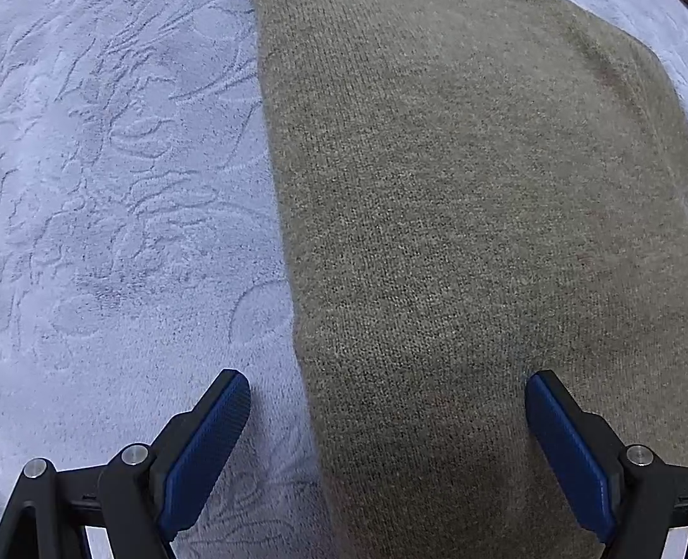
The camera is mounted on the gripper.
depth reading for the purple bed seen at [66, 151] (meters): 0.126
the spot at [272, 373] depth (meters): 0.121
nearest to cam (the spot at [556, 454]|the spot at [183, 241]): spot at [556, 454]
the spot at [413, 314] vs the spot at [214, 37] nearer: spot at [413, 314]
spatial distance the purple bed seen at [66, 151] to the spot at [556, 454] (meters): 0.198
